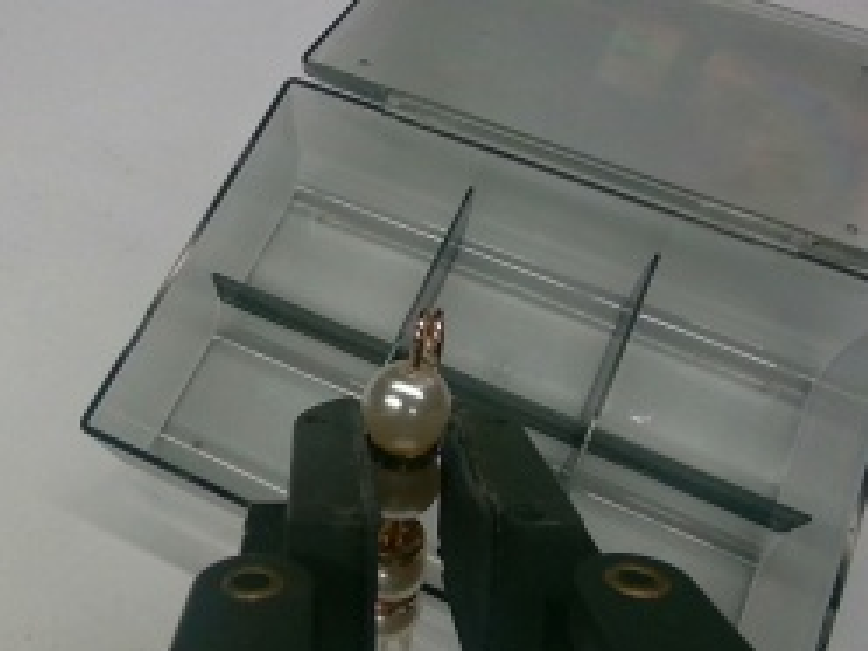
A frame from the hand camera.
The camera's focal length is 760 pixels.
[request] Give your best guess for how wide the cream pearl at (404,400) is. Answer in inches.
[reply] My estimate is 0.5 inches.
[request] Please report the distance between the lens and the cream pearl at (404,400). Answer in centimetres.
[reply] 10.0 centimetres or so.
